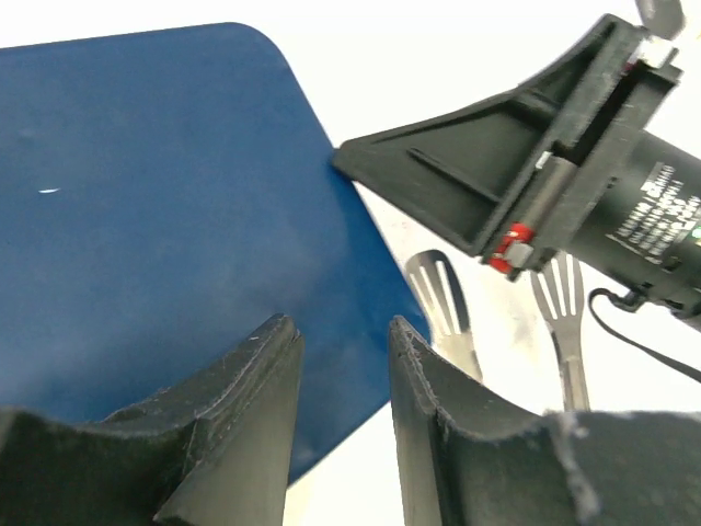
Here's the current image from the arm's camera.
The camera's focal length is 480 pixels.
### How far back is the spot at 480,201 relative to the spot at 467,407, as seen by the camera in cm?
11.9cm

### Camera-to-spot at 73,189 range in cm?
16.2cm

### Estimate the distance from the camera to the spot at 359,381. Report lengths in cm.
19.4cm

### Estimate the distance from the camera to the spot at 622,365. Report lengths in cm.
39.6cm

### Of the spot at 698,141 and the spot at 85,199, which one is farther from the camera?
The spot at 698,141

